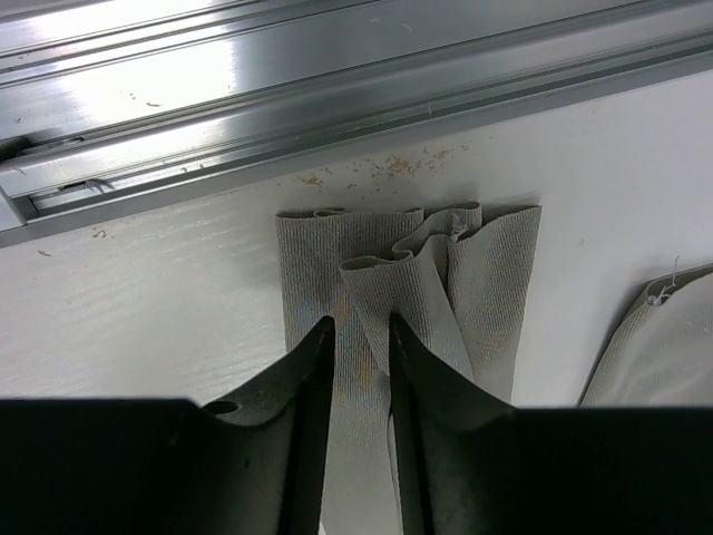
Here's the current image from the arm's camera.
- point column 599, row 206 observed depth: 169 mm
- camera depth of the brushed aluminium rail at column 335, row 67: 163 mm
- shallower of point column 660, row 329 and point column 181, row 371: Point column 181, row 371
